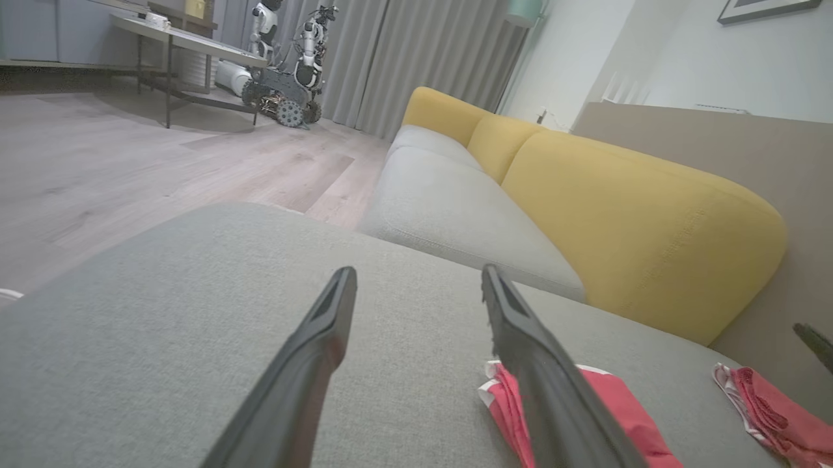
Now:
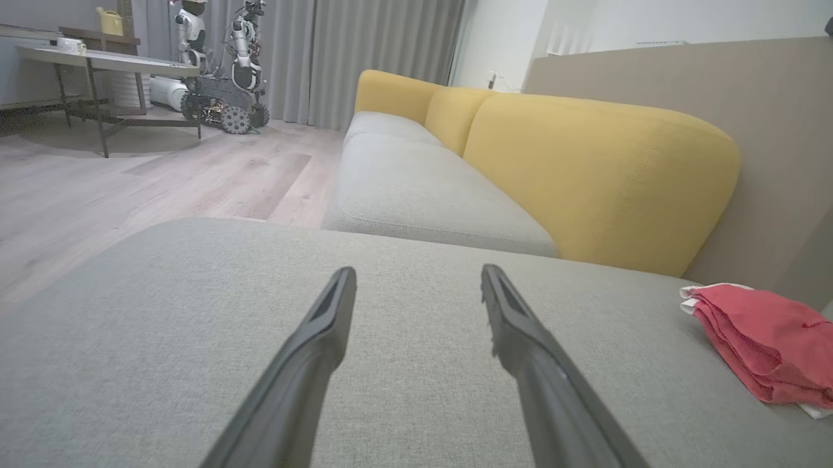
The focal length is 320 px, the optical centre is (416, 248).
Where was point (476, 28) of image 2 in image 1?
[533, 63]
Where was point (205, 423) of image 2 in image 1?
hidden
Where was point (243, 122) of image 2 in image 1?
[296, 116]
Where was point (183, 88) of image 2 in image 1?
[247, 76]
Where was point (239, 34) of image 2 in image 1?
[309, 34]
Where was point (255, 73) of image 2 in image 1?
[316, 72]
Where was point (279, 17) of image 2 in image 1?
[347, 25]
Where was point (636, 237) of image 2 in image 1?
[668, 298]
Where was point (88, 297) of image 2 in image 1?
[159, 261]
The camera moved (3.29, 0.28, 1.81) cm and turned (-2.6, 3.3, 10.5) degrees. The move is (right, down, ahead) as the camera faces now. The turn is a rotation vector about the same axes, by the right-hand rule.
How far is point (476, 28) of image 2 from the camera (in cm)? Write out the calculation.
In image 1: (533, 63)
Lens distortion: small
Corrected for the turn = (533, 63) rotated by (2.6, -3.3, -10.5) degrees = (479, 29)
Disparity in x = 479 - 476 = 3 px, too small to triangulate
Depth by eye: about 266.4 cm
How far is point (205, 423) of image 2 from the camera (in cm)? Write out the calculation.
In image 1: hidden, so can't triangulate
Depth by eye: about 20.2 cm
